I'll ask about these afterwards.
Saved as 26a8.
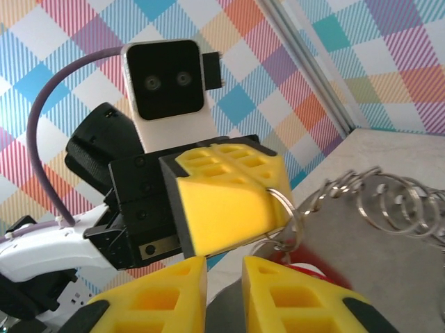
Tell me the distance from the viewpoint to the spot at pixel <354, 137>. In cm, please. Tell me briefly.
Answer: 81.8cm, roughly.
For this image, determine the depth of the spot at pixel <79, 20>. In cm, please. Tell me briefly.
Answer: 64.3cm or so.
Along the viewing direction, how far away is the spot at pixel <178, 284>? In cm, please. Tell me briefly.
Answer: Roughly 7.1cm.
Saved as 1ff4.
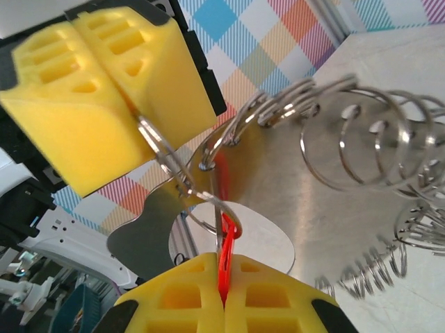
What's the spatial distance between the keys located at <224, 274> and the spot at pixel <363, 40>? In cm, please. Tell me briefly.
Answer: Roughly 81.0cm in a straight line.
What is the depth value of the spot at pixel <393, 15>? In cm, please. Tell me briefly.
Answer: 63.4cm or so.
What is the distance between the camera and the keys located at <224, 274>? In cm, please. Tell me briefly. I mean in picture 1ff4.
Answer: 7.2cm, roughly.
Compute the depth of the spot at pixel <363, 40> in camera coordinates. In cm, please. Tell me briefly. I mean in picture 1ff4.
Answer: Depth: 69.9cm.
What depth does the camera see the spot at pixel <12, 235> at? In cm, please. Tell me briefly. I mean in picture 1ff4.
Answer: About 38.1cm from the camera.
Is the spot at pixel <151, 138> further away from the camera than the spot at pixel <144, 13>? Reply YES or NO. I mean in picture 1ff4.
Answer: NO
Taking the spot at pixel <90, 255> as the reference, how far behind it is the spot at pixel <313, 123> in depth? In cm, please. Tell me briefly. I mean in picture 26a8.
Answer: 57.4cm.
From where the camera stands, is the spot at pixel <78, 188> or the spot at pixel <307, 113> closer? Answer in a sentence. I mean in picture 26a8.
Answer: The spot at pixel <78, 188> is the nearer one.
